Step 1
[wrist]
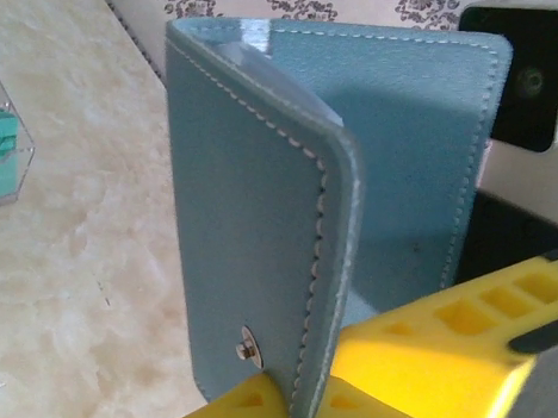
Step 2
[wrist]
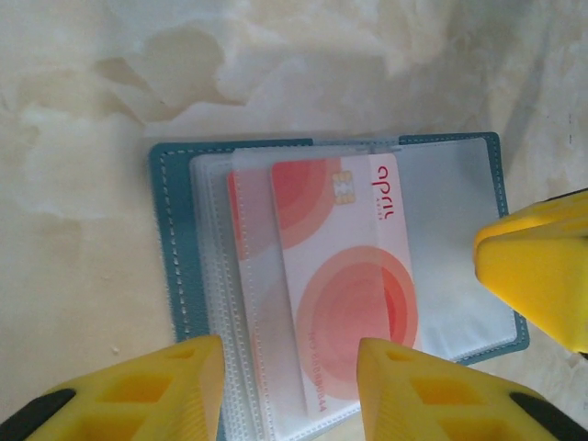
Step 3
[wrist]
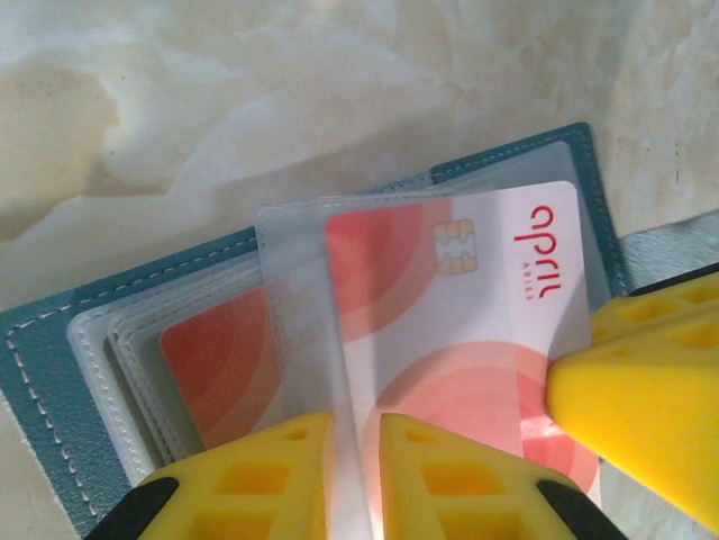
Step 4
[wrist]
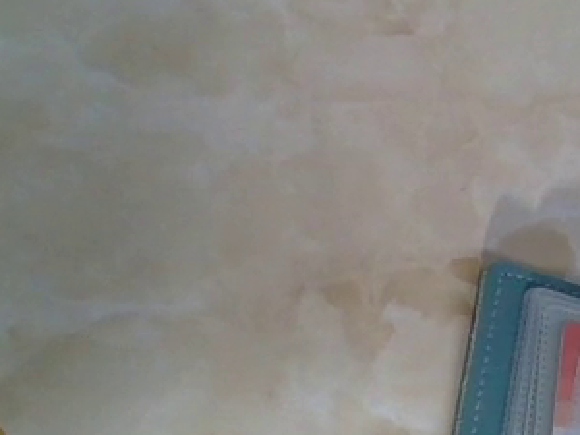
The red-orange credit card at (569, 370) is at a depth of 7.4in.
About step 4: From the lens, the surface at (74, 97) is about 7.2in away.
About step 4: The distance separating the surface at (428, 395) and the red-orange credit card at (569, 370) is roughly 1.5in.
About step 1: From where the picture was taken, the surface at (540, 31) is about 5.3in away.
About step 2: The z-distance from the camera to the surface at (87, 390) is 2.5in.
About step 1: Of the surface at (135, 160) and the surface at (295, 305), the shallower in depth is the surface at (295, 305).
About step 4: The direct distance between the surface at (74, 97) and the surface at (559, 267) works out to 5.3in.
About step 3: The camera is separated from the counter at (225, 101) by 3.7in.
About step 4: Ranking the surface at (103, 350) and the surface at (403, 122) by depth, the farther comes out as the surface at (403, 122).
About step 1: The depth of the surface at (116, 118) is 20.5in.
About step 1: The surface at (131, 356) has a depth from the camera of 14.1in.
